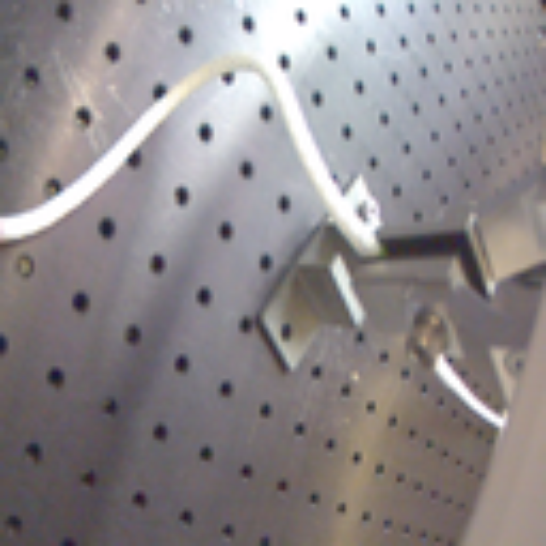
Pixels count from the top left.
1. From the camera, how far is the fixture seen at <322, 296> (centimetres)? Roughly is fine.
The fixture seen at <322, 296> sits about 22 cm away.
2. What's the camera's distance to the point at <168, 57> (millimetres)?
It's about 180 mm away.
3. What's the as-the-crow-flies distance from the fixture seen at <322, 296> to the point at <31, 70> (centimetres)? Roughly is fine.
Somewhere around 15 cm.
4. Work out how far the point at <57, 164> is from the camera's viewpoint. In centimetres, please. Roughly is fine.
About 16 cm.
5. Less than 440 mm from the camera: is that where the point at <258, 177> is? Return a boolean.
true
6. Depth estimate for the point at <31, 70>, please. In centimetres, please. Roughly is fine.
The camera is 15 cm from the point at <31, 70>.
